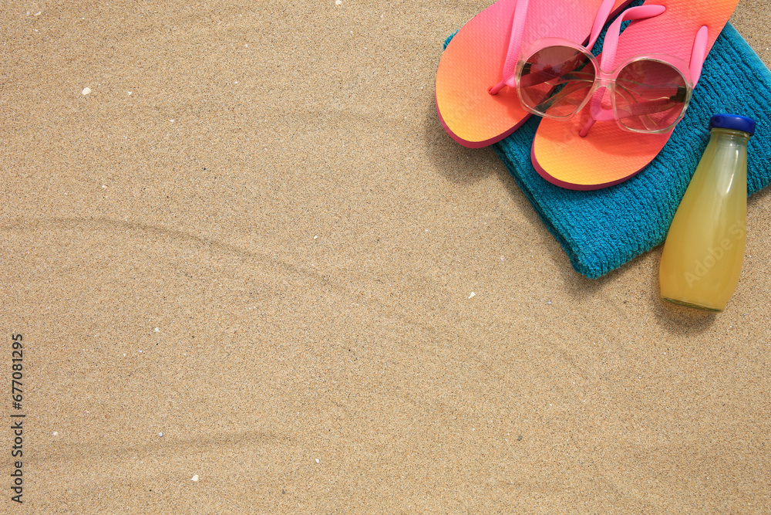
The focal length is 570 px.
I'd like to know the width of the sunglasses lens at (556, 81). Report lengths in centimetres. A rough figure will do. Around 6 centimeters
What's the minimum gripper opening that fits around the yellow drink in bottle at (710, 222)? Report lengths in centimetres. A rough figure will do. Around 6 centimeters
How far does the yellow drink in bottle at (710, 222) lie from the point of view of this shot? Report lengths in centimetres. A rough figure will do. Around 48 centimeters
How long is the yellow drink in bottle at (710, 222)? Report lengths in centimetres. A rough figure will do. Around 17 centimeters
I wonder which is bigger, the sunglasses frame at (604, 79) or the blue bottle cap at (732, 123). The sunglasses frame
